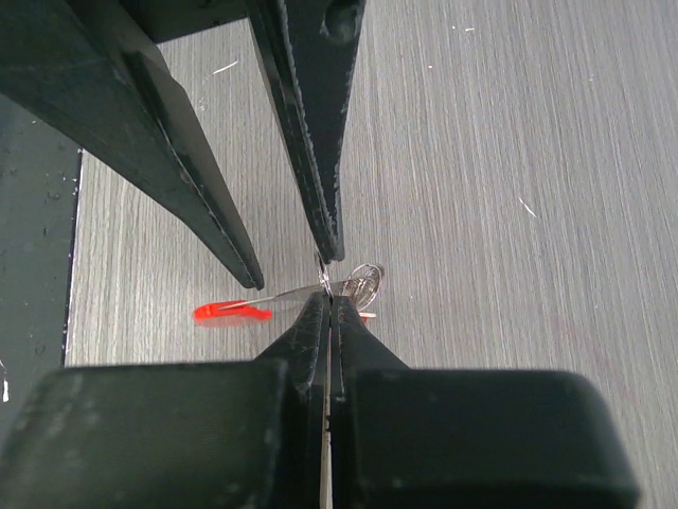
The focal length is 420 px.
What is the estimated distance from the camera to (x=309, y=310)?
123mm

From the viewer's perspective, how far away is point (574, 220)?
39.4 centimetres

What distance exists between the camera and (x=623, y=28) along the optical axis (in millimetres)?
460

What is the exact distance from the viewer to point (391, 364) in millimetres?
85

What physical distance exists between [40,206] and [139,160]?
262 millimetres

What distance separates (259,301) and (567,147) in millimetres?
334

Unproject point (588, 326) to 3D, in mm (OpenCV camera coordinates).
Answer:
(226, 66, 375)

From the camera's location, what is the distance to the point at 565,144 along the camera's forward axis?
1.343 ft

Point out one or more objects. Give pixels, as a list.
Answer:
- shiny metal keyring (366,278)

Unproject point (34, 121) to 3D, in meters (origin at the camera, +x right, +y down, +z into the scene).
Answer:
(-0.220, -0.095, 0.295)

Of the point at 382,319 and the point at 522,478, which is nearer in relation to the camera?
the point at 522,478

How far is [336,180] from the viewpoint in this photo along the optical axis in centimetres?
11.0

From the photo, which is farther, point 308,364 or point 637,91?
point 637,91

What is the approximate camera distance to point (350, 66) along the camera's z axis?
8.5 cm

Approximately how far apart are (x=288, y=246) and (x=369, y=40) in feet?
0.680

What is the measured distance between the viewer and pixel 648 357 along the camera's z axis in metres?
0.384

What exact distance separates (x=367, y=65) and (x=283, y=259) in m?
0.193

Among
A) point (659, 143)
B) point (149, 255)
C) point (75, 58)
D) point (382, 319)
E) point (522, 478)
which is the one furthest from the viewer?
point (659, 143)
